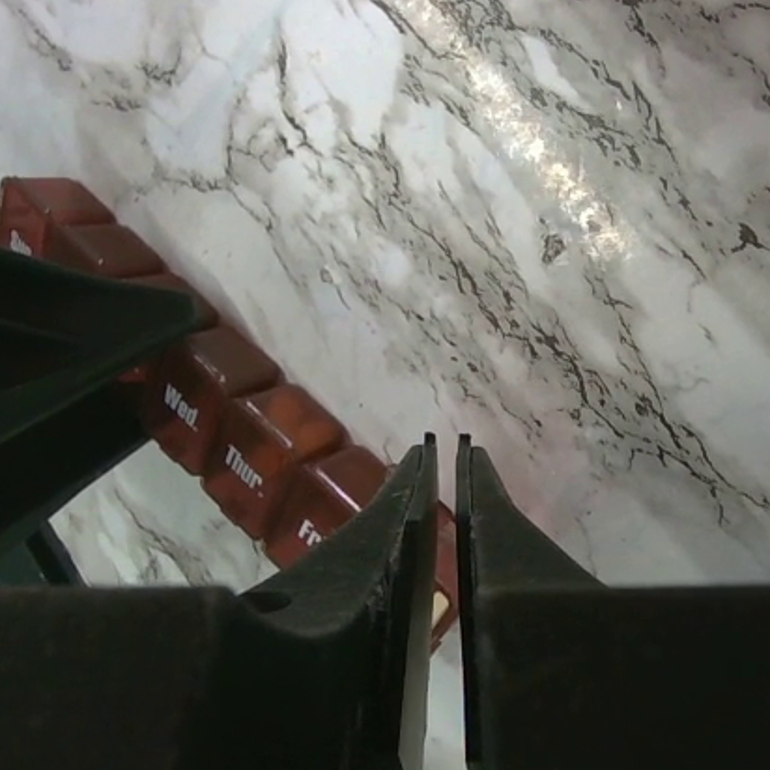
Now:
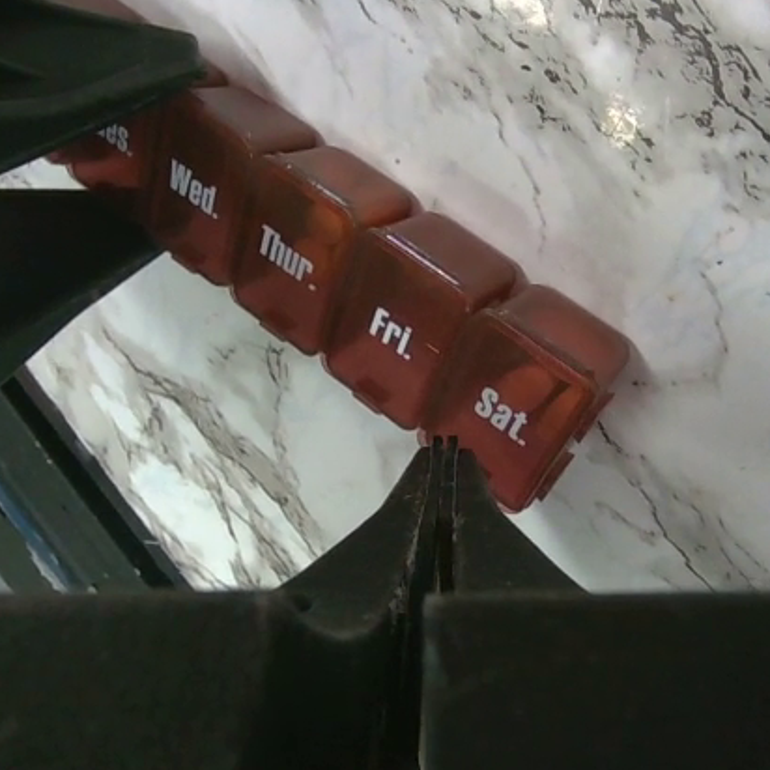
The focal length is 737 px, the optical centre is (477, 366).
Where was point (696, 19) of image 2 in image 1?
[567, 349]
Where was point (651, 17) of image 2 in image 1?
[538, 342]
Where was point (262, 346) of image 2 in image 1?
hidden
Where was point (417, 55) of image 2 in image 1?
[378, 336]
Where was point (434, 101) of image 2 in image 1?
[389, 369]
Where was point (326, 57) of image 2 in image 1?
[312, 324]
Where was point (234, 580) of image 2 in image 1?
hidden
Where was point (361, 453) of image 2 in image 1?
hidden
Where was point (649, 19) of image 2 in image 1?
[537, 343]
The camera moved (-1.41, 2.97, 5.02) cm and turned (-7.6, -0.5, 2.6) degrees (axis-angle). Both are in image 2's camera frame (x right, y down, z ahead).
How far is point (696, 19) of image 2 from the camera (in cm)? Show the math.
In image 1: (567, 349)
Lens distortion: small
Without the rotation = (567, 349) rotated by (7.6, 0.5, -2.6) degrees = (572, 246)
Shift in y = 246 − 19 = 227 px
Pixels from centre = 246 − 366 = -120 px
Depth = (focal length × move down − pixels from centre × move ahead) ÷ shift = (737 × 2.97 − (-120) × 5.02) ÷ 227 = (2188.89 − (-602.4)) ÷ 227 = 2791.29 ÷ 227 = 12.3 cm
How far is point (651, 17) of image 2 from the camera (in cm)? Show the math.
In image 1: (538, 342)
Lens distortion: small
Without the rotation = (538, 342) rotated by (7.6, 0.5, -2.6) degrees = (542, 240)
Shift in y = 240 − 17 = 223 px
Pixels from centre = 240 − 366 = -126 px
Depth = (focal length × move down − pixels from centre × move ahead) ÷ shift = (737 × 2.97 − (-126) × 5.02) ÷ 223 = (2188.89 − (-632.52)) ÷ 223 = 2821.41 ÷ 223 = 12.7 cm
